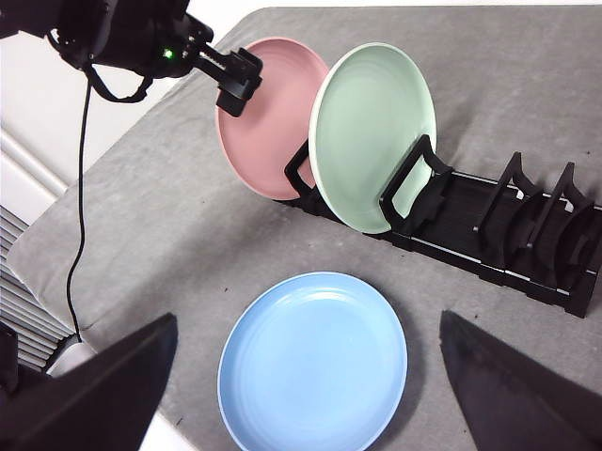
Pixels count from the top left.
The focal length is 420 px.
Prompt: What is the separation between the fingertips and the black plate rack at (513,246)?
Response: 0.365 m

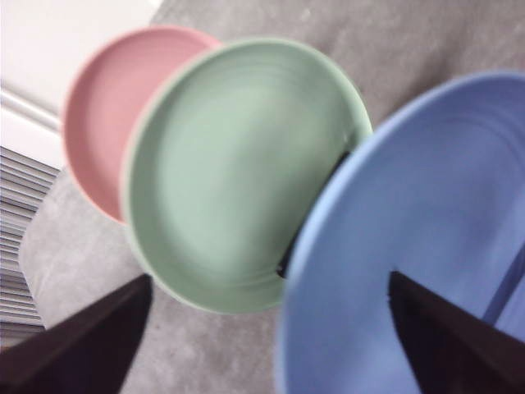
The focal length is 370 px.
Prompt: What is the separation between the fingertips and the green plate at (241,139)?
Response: 0.161 m

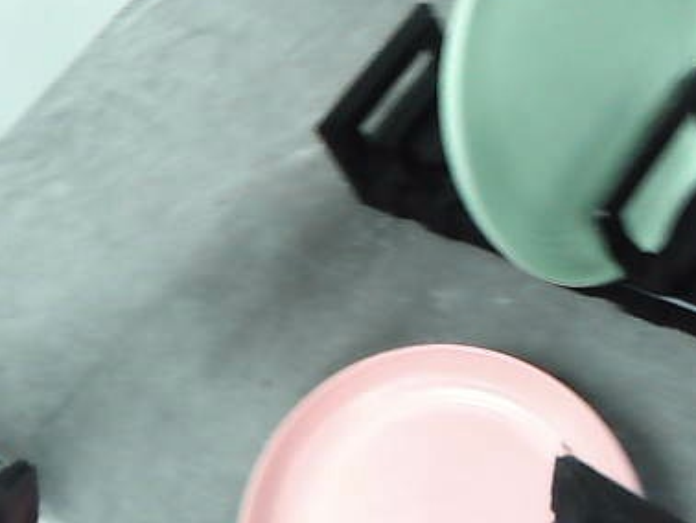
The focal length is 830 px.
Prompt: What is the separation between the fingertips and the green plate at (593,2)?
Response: 0.370 m

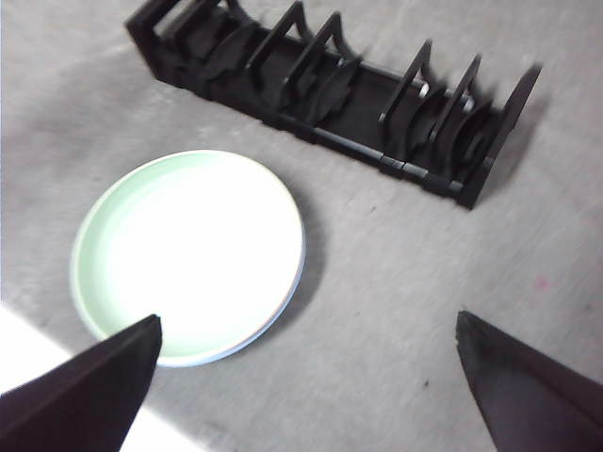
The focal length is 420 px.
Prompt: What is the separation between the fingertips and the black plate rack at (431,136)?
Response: 0.275 m

